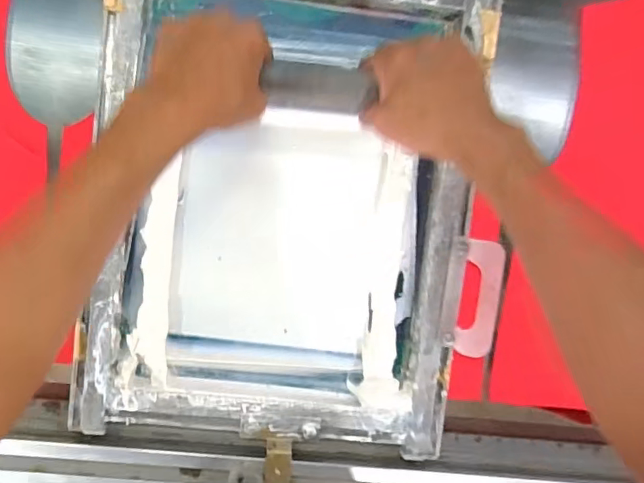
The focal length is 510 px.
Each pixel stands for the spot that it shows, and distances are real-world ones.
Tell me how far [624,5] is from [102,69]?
0.557m

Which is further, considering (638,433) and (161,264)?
(161,264)

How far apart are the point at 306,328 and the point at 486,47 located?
348 millimetres

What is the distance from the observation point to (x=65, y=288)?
29.6cm

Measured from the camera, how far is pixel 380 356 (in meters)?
0.575

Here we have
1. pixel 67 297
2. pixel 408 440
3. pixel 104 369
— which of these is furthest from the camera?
pixel 408 440

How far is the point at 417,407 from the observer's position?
1.859 ft

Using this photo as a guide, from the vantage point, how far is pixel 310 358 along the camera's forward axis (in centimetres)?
57.2

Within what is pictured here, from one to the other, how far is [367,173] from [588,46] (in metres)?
0.283

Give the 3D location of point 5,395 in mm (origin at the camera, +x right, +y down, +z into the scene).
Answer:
(-177, 86, 267)

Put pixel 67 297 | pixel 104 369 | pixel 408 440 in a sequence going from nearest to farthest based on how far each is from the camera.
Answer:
pixel 67 297, pixel 104 369, pixel 408 440

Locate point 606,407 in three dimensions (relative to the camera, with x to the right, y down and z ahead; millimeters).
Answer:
(171, 101, 331)

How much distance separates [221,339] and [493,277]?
28.9 centimetres

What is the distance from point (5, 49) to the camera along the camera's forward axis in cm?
49.6

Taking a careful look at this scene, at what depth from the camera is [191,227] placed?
0.536 metres

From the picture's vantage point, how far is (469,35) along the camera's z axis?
0.539 meters

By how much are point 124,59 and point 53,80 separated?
0.094 meters

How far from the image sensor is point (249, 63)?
373 mm

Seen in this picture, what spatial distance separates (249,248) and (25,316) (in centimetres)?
29.9

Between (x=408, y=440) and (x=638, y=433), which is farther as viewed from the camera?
(x=408, y=440)

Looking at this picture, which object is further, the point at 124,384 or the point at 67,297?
the point at 124,384

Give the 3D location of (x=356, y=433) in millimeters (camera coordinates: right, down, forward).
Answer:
(35, 210, 565)

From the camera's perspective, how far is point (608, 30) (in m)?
0.594
